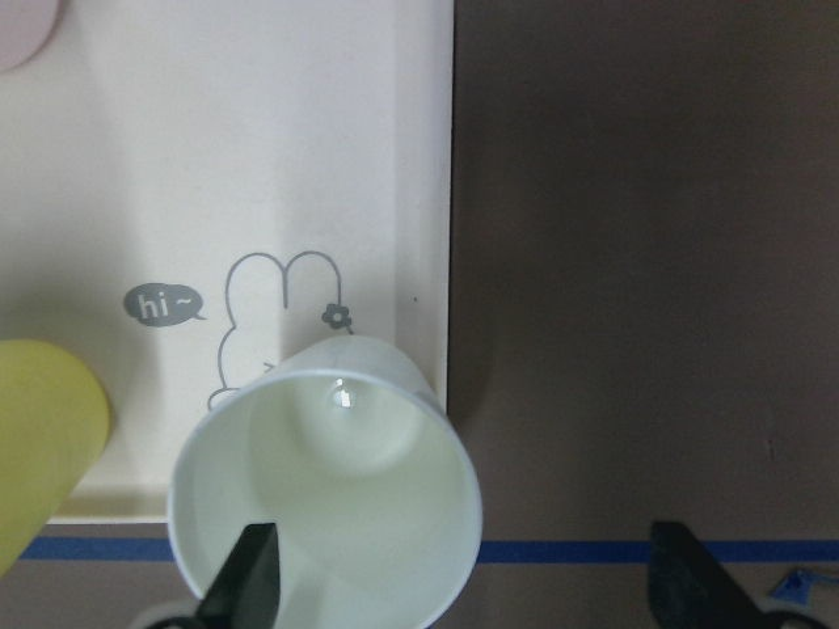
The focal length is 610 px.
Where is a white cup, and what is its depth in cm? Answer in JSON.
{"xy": [338, 448], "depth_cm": 23.5}
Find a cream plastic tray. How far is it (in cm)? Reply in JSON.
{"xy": [226, 169], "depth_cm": 21.4}
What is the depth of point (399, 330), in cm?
22.7
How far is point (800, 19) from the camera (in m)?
0.211
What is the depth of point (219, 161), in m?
0.213
